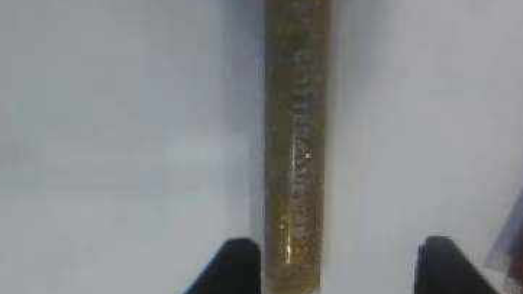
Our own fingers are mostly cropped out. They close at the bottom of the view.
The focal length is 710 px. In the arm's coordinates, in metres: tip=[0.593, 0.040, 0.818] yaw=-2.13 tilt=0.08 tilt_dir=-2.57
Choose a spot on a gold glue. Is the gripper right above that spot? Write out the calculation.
Gold glue: pixel (297, 109)
Spot straight below the gripper: (322, 165)
Offset right in the picture ≈ -0.005 m
Offset up in the picture ≈ 0.014 m
Picture right, in the arm's axes = (cos(yaw), sin(yaw)) = (cos(-2.13), sin(-2.13)) = (-0.531, -0.848)
Picture up, in the arm's axes = (-sin(yaw), cos(yaw)) = (0.848, -0.531)
Move = offset right × picture right + offset up × picture up = -0.005 × (-0.531, -0.848) + 0.014 × (0.848, -0.531) = (0.015, -0.003) m
Goal = tip + move = (0.593, 0.040) + (0.015, -0.003) = (0.608, 0.037) m
Distance to move = √(0.015² + (-0.003)²) = 0.015 m
Lined up (within 0.02 m)? 0.015 < 0.02, so yes
